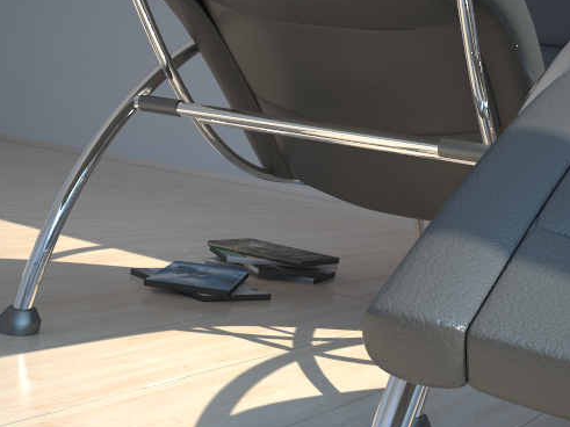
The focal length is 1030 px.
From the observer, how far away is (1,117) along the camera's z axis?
645 centimetres

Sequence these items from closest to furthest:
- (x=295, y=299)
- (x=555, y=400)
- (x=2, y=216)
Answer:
(x=555, y=400) < (x=295, y=299) < (x=2, y=216)

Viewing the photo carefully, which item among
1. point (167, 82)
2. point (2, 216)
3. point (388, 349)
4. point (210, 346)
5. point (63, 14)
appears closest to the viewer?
point (388, 349)

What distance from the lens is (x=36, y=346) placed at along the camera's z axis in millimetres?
1762

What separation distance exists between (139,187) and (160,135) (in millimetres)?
1181

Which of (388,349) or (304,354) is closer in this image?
(388,349)

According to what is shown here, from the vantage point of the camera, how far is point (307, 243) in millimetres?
3504

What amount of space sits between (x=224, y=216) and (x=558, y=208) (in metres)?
3.30

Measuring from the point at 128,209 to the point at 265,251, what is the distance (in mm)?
1164

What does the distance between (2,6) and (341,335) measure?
489 centimetres

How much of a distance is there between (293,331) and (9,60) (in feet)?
15.5

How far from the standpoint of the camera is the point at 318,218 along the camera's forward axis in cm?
432

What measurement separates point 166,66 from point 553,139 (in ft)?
4.18

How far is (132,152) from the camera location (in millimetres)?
5926

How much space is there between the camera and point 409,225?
4514 millimetres

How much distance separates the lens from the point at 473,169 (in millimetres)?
767

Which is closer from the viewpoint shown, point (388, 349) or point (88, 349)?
point (388, 349)

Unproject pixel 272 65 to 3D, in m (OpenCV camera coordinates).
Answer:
(-0.02, -0.28, 1.97)

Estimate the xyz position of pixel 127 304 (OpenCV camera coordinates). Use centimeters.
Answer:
(-33, 19, 218)

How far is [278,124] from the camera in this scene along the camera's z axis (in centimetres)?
183

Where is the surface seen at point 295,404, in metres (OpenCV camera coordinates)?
(0.02, 0.30, 1.59)

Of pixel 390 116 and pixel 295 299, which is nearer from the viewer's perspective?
pixel 390 116

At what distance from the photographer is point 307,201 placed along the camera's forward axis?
5.05 meters
